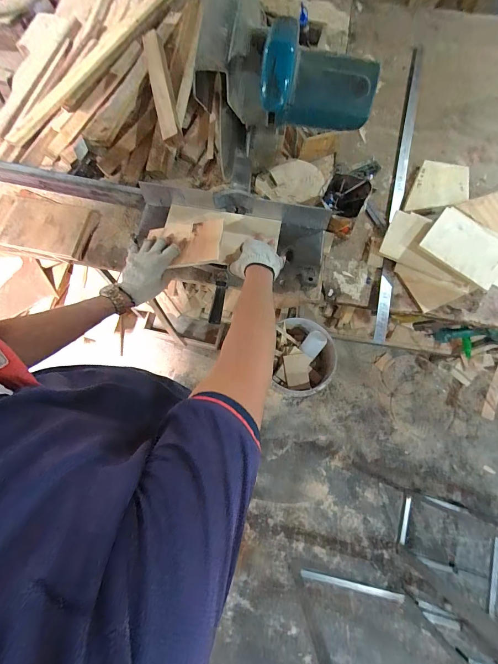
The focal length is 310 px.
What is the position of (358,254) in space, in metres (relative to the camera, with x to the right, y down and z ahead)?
(0.277, -0.196, 0.797)

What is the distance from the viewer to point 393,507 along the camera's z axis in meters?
1.254

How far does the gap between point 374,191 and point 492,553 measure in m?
1.419

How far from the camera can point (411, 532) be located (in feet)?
4.038

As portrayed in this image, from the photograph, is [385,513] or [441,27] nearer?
[441,27]

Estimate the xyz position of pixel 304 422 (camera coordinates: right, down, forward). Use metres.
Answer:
(0.243, 0.398, 1.372)

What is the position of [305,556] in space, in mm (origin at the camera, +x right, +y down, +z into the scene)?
(218, 873, 1222)

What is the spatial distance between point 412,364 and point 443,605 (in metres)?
0.888

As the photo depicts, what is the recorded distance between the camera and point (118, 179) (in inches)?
33.37

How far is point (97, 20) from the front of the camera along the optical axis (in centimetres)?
105.1

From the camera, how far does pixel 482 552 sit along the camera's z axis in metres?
1.211

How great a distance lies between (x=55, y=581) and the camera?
125 millimetres

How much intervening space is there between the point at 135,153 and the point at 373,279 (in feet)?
2.322

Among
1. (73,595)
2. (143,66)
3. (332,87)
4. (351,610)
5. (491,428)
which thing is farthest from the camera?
(491,428)

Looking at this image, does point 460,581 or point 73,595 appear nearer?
point 73,595

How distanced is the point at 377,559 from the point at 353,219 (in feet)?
4.142

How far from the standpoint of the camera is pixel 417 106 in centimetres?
86.0

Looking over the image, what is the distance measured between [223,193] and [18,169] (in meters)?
0.512

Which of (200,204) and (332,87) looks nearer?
(332,87)

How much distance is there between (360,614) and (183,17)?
81.37 inches

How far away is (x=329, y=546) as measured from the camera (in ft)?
4.050

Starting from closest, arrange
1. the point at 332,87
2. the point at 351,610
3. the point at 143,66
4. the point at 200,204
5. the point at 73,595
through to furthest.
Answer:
the point at 73,595, the point at 332,87, the point at 200,204, the point at 143,66, the point at 351,610

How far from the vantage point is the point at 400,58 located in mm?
920
